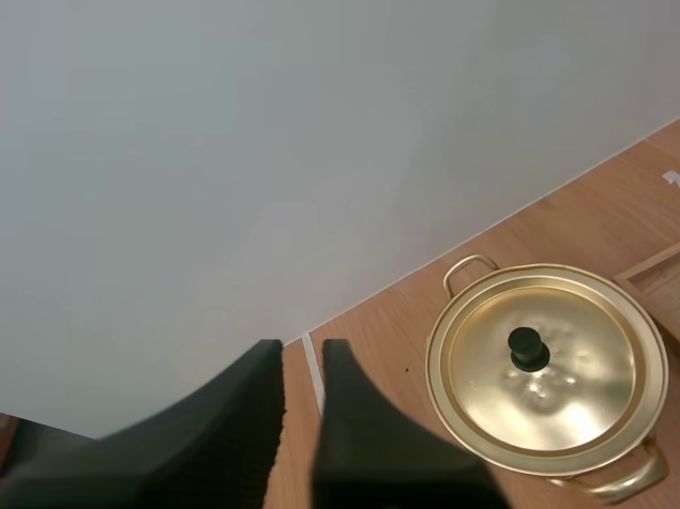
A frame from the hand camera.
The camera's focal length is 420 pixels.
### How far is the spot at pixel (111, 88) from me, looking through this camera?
roughly 306 mm

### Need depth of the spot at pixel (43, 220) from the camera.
roughly 358 mm

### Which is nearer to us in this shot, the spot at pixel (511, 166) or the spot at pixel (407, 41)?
the spot at pixel (407, 41)

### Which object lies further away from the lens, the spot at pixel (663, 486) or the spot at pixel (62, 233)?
the spot at pixel (62, 233)

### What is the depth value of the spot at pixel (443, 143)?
roughly 413 mm

